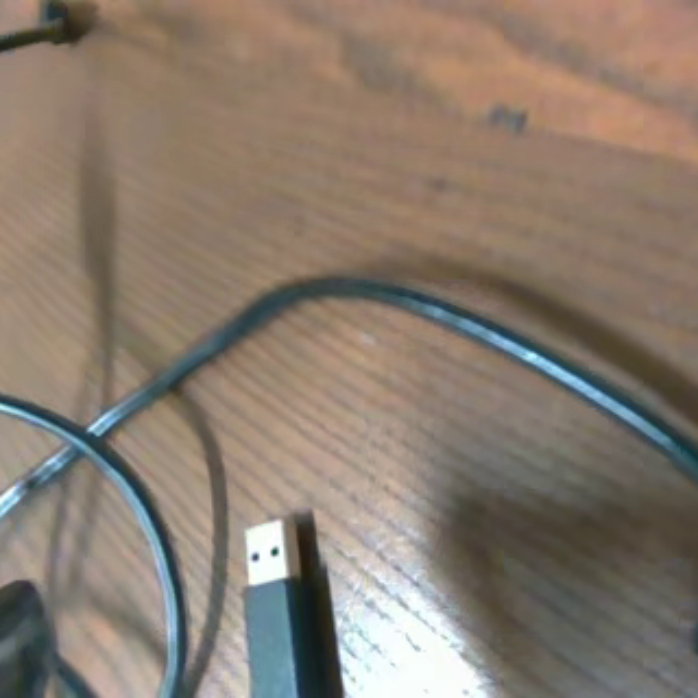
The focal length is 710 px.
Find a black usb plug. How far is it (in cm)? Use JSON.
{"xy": [284, 642], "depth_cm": 14.1}
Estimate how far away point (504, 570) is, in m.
0.124
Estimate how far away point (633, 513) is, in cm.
11.4
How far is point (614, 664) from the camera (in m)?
0.111
